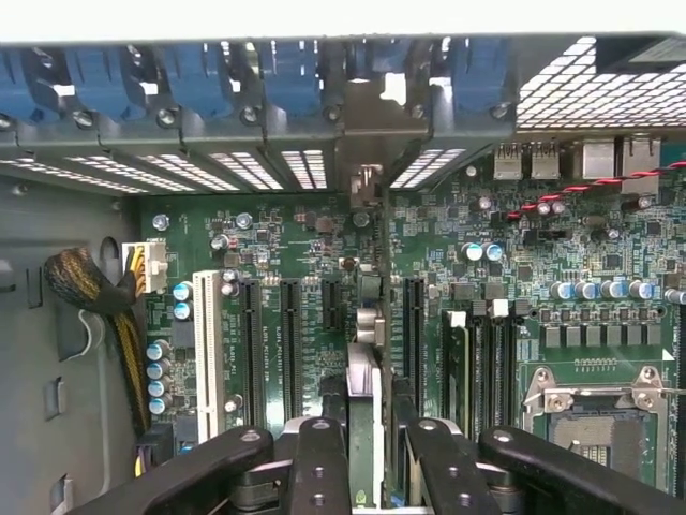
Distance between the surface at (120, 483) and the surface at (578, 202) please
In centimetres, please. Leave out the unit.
26.2
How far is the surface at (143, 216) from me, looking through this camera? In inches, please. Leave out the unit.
8.3
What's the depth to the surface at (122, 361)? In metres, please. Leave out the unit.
0.199
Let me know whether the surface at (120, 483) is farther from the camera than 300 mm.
no
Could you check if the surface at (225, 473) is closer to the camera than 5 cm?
no
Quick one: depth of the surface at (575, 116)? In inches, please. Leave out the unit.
6.2
